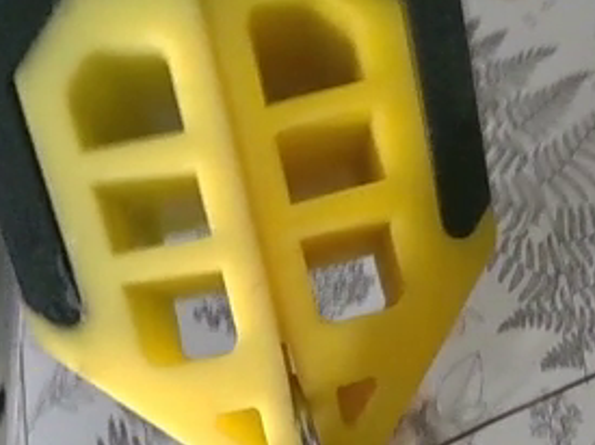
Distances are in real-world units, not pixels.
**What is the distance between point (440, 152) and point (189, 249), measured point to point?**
0.028 meters

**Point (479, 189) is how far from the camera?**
0.089 meters

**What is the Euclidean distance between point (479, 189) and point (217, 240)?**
0.028 meters

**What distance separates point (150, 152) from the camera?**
0.085 meters

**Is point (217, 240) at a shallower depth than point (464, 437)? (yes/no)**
yes

